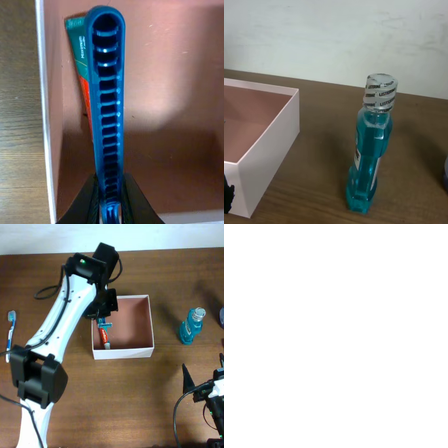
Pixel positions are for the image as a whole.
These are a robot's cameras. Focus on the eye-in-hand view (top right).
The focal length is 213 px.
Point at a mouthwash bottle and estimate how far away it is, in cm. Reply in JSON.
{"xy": [371, 145], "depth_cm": 21.6}
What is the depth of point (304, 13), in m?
0.57
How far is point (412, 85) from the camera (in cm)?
59.7
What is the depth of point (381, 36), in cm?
55.3
